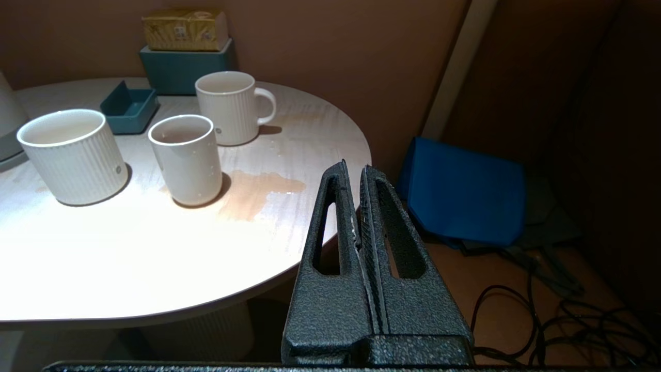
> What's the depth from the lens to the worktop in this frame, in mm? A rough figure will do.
The camera depth at the worktop is 384 mm.
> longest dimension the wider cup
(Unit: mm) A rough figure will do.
The object referred to as the wider cup is roughly 132 mm long.
